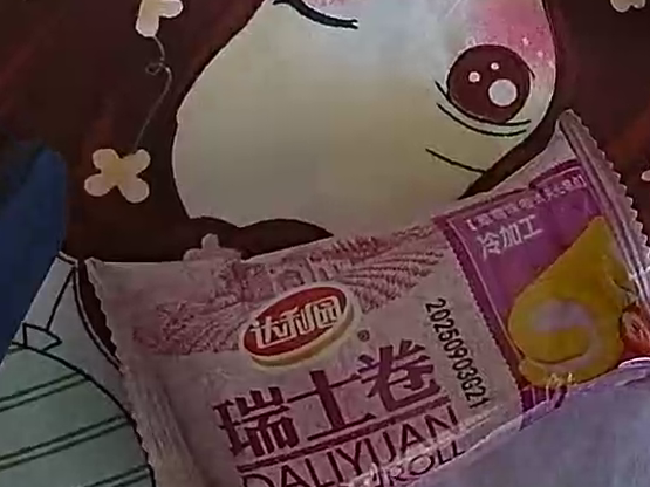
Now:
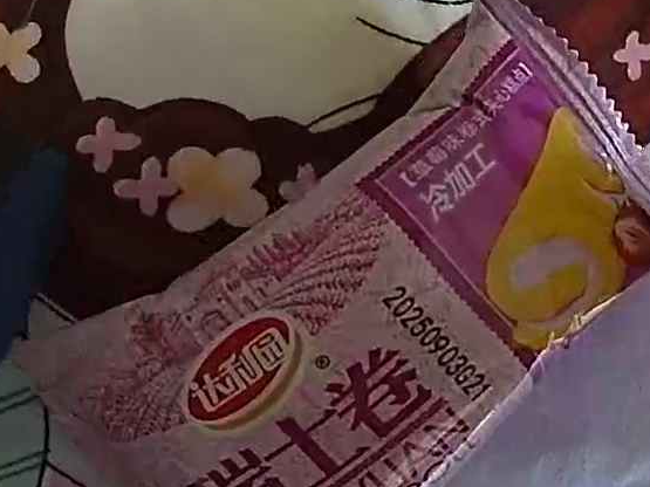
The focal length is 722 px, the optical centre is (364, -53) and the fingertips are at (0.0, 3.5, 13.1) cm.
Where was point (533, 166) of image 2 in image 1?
[569, 244]
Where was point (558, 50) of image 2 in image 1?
[600, 163]
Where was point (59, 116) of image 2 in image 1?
[165, 230]
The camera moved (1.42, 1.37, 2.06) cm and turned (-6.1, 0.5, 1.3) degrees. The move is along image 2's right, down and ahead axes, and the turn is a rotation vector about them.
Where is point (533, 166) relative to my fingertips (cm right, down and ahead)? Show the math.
Same point in image 1: (569, 244)
Lens distortion: too large to triangulate
Depth ~ 9.7 cm
Right of the camera ~ 2.4 cm
Down from the camera ~ 3.1 cm
Offset = (right, down, depth) - fingertips = (2.4, 3.1, 9.7) - (0.0, 3.5, 13.1) = (2.4, -0.4, -3.4) cm
Between the fingers? maybe
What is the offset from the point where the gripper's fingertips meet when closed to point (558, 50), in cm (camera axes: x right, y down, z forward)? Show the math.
Same point in image 1: (600, 163)
Lens distortion: too large to triangulate
Depth ~ 11.2 cm
Right of the camera = (x - centre x) * depth / focal length = (558 - 364) * 11.2 / 722 = 3.0 cm
Down from the camera = (y - centre y) * depth / focal length = (50 - (-53)) * 11.2 / 722 = 1.6 cm
Offset = (right, down, depth) - fingertips = (3.0, 1.6, 11.2) - (0.0, 3.5, 13.1) = (3.0, -1.9, -1.9) cm
Between the fingers? no
